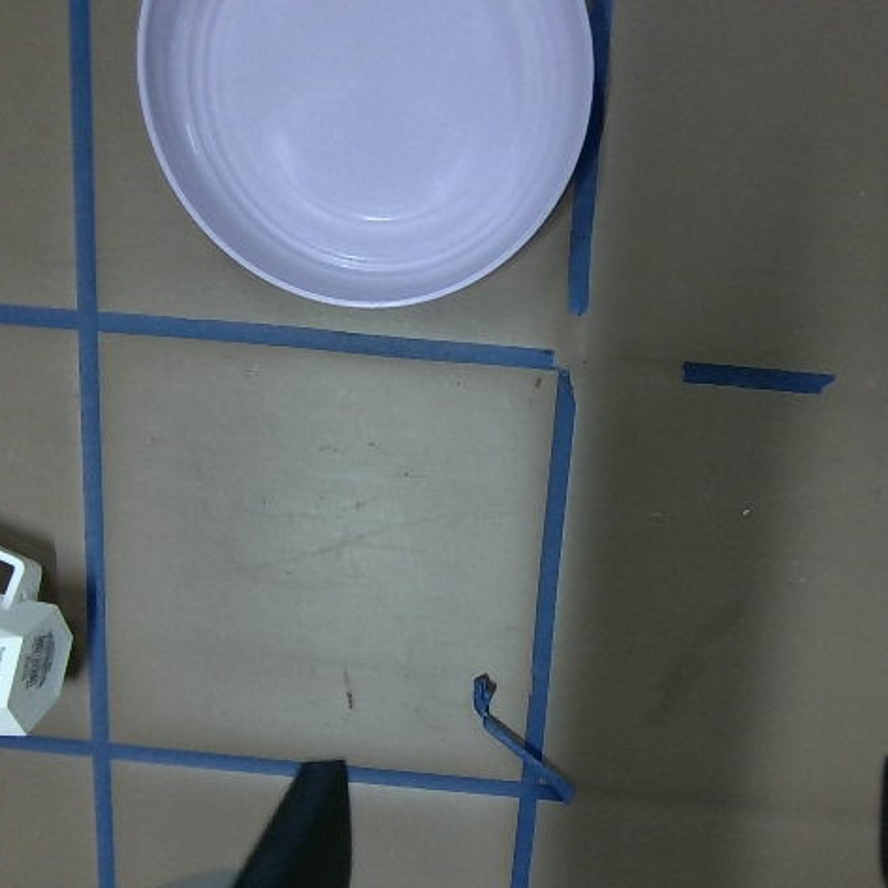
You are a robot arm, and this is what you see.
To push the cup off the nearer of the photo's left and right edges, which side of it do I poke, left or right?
right

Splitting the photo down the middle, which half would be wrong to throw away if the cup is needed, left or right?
left

